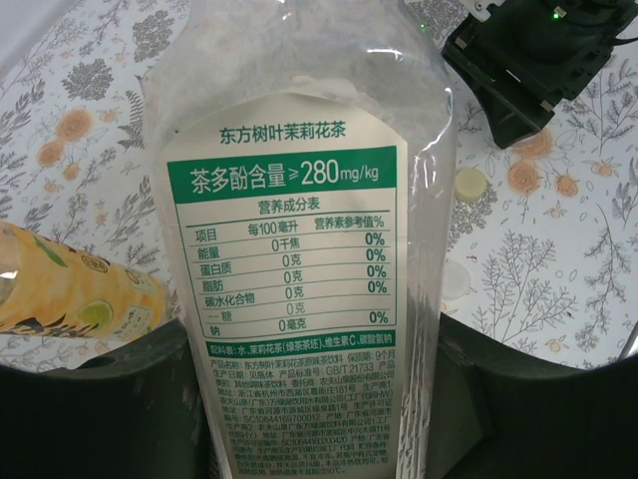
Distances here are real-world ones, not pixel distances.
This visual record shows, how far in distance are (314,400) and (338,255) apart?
0.104ft

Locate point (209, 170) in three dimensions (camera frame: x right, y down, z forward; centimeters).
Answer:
(-1.8, -1.2, 6.6)

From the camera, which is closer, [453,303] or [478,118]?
[453,303]

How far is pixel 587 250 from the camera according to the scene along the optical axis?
1.116ft

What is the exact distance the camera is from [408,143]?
6.9 cm

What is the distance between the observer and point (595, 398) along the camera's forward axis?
0.142 ft

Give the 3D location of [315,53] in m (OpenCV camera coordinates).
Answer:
(0.000, -0.031, 0.065)

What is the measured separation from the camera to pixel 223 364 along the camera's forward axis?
0.078 m

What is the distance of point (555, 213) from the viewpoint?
0.352 meters

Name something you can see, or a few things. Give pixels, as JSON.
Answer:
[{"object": "slim clear bottle", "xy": [289, 200]}]

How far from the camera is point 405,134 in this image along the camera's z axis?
2.70 inches

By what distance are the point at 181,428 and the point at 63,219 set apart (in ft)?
1.348

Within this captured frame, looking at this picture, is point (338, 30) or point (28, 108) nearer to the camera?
point (338, 30)

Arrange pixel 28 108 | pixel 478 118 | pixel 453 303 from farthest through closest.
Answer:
pixel 28 108
pixel 478 118
pixel 453 303

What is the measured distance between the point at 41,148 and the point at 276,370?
0.484 m

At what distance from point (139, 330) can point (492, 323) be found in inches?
11.89

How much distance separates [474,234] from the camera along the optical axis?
0.355 meters

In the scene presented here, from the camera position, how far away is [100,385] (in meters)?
0.052
